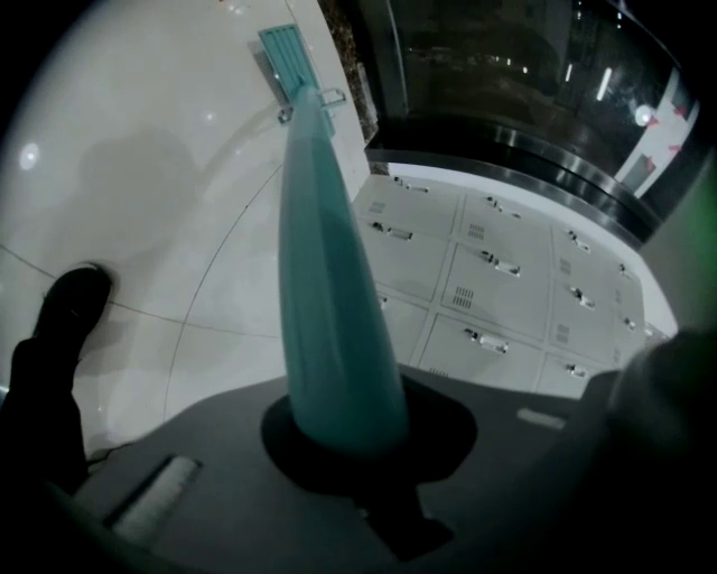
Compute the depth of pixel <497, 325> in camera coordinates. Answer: Around 46.1 cm.
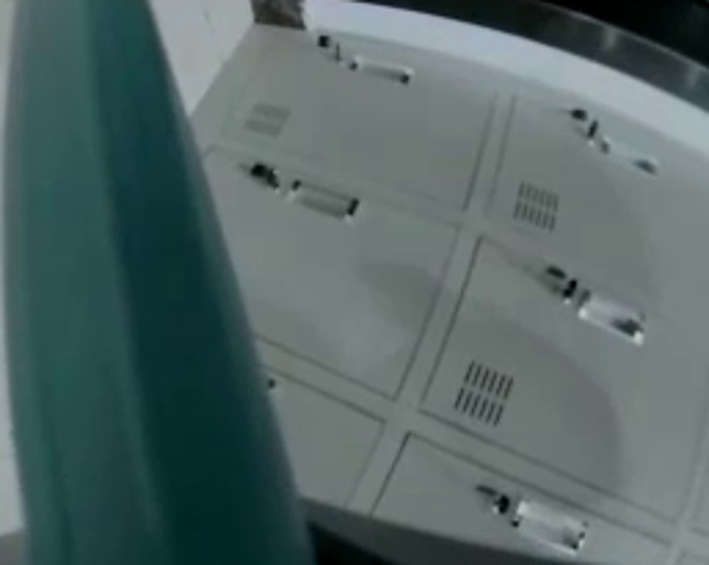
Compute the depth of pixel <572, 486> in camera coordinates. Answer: Around 50.6 cm.
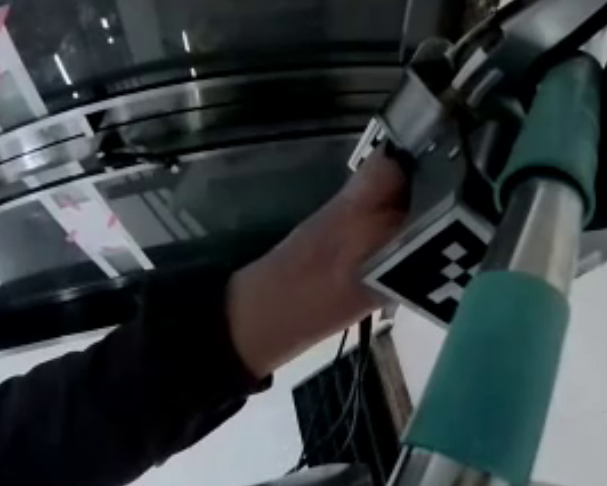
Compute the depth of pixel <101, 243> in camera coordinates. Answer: Around 150.3 cm.
